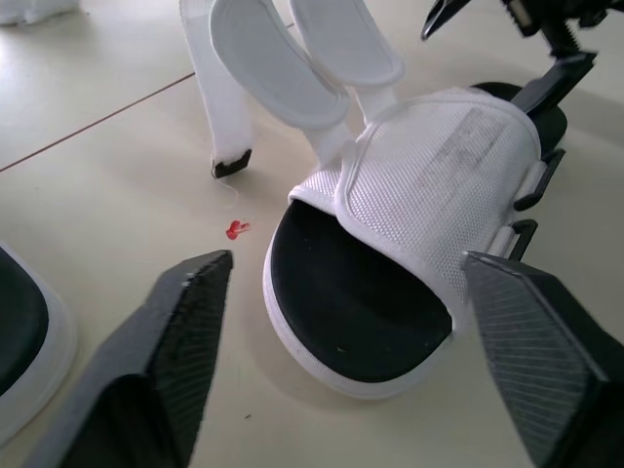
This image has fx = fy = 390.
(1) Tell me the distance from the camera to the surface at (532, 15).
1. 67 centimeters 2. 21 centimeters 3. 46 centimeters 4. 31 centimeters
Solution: 2
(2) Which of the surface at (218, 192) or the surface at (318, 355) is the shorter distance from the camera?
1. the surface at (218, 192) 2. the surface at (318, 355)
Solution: 2
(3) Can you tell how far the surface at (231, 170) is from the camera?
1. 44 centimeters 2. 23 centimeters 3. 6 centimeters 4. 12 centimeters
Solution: 2
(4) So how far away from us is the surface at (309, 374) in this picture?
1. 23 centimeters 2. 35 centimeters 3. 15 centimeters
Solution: 3
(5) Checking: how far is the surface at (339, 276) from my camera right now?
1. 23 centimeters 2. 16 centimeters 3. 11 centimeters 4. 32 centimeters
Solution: 2
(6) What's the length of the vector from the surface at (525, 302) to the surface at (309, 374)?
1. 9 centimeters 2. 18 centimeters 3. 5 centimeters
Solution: 1
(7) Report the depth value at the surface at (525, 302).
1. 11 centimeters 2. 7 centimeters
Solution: 2
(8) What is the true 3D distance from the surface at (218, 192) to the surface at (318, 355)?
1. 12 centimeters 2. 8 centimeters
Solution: 1
